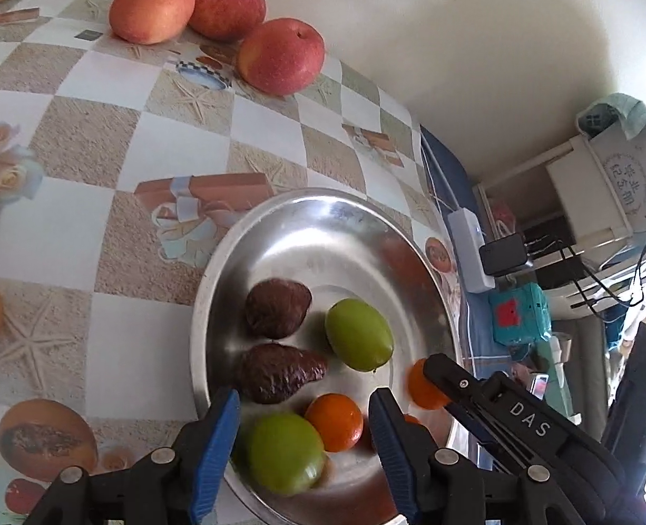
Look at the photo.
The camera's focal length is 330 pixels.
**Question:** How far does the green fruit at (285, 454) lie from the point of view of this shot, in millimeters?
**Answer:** 127

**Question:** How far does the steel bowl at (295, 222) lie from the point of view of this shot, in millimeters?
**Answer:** 215

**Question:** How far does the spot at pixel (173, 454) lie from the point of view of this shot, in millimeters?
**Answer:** 67

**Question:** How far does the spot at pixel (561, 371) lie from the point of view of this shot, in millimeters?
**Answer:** 498

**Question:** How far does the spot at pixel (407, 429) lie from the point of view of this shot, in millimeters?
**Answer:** 86

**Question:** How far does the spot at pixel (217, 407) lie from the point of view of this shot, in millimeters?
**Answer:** 95

